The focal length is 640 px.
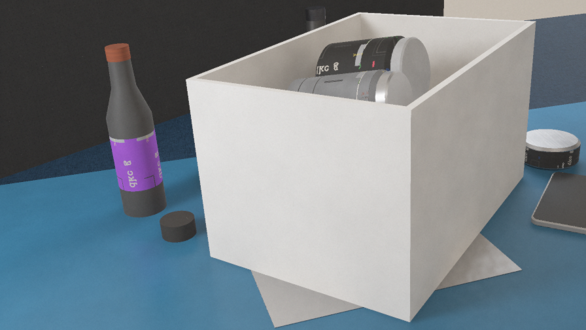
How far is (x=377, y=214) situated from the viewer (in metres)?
0.606

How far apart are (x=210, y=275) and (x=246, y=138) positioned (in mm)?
176

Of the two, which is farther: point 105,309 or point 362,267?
point 105,309

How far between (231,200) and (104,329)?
187 mm

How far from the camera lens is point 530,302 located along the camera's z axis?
65.1 centimetres

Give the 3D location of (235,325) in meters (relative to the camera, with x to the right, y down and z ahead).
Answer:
(-0.058, 0.162, 0.648)

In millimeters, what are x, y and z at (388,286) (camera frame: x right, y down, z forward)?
(94, 119, 631)

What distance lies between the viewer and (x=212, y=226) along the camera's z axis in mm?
750

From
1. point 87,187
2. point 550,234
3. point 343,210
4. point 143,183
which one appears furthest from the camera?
point 87,187

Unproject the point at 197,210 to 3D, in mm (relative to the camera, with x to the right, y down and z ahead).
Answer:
(-133, 63, 890)

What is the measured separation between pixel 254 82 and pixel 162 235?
0.229m

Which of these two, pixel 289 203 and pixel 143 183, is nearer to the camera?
pixel 289 203

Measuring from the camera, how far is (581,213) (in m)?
0.792

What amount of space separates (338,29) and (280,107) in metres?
0.328

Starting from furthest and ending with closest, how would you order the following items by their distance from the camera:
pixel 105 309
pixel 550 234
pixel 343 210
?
pixel 550 234
pixel 105 309
pixel 343 210

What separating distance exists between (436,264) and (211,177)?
262 millimetres

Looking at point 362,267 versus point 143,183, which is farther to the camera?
point 143,183

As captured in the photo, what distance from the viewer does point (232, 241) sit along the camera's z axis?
2.427ft

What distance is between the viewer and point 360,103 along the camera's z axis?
22.51 inches

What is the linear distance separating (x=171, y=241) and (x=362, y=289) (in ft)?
0.912

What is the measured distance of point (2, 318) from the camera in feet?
2.254

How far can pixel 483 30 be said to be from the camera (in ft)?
2.830

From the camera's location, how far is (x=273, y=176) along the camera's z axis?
0.665 m
